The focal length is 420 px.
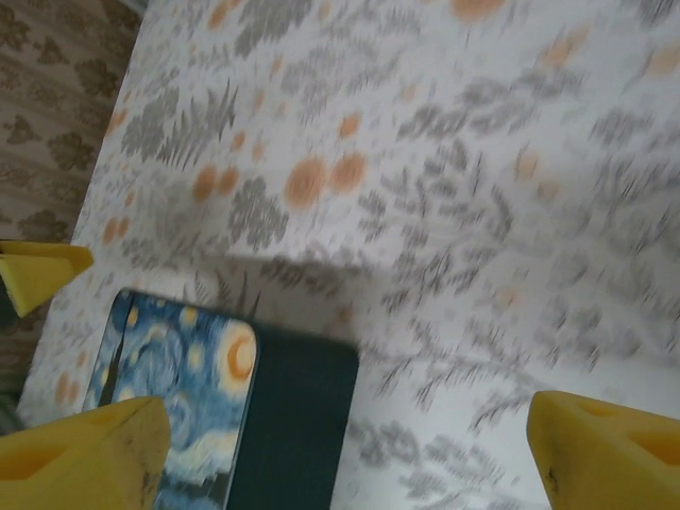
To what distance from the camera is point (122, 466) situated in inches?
2.96

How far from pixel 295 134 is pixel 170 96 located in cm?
28.6

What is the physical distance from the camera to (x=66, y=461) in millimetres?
65

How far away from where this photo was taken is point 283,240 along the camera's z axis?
1.023 feet

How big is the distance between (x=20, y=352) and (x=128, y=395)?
1.876ft

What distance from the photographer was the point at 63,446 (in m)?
0.070

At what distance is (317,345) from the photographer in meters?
0.216

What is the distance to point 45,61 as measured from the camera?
0.672 meters

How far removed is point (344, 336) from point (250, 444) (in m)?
0.089

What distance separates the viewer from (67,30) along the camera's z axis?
2.272 ft

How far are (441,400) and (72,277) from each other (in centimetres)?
23.4

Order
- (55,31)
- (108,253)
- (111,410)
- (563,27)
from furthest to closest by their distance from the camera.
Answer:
(55,31) > (108,253) > (563,27) > (111,410)

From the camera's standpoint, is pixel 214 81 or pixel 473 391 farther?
pixel 214 81

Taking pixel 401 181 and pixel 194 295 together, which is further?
pixel 194 295

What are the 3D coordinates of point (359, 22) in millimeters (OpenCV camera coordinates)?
(13, -181, 322)

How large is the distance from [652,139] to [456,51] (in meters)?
0.126

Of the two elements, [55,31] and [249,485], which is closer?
[249,485]

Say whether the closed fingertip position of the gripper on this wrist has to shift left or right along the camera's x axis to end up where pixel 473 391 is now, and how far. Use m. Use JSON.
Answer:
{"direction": "right", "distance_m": 0.060}

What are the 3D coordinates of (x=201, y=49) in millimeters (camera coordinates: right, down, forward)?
(-175, -253, 506)

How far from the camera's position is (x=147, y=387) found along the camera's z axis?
0.776ft

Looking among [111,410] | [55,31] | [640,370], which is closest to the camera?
[111,410]

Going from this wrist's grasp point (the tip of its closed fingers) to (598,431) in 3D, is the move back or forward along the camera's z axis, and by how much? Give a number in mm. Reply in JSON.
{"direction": "back", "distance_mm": 24}

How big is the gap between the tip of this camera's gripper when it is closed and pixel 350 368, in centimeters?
14.3

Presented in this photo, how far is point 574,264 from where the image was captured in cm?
18.2

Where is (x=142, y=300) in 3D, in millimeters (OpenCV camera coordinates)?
(-130, 29, 267)

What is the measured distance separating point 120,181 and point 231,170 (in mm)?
267

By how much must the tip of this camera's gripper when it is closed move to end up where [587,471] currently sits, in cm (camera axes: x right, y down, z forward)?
(4.2, 0.3, -2.1)
